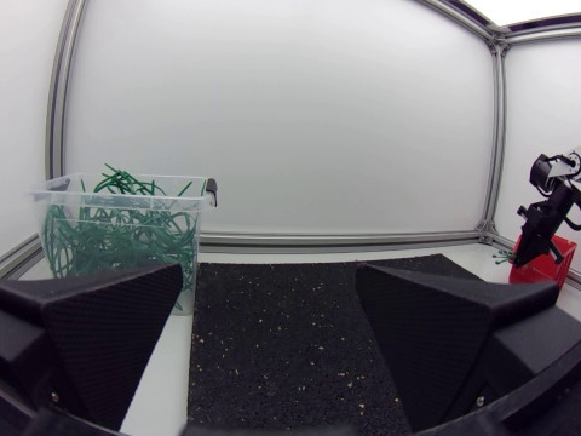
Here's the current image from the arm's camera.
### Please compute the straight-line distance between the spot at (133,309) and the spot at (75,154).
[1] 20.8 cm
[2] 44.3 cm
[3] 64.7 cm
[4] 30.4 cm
3

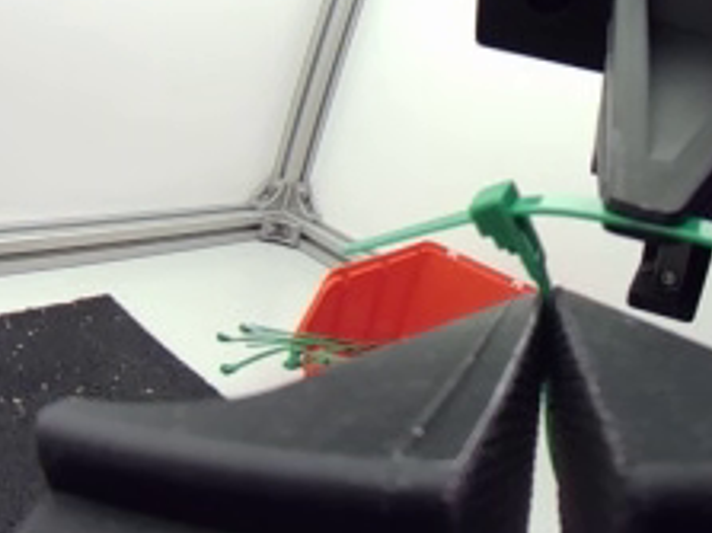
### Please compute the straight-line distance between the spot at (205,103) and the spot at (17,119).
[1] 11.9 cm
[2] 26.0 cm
2

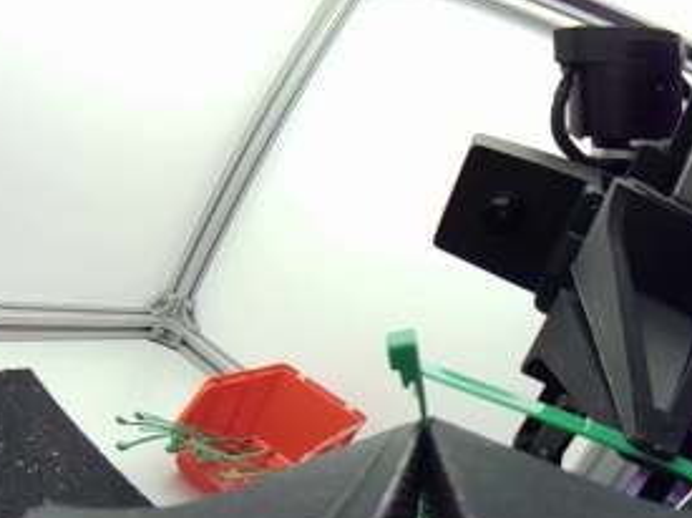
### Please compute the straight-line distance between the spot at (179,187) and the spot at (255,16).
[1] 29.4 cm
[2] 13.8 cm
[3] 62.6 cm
1

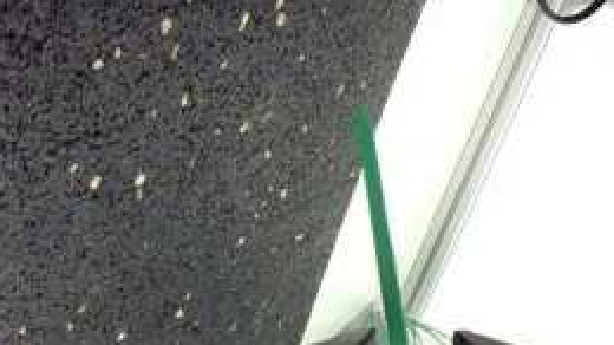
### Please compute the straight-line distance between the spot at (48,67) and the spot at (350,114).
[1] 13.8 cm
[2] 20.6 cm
2

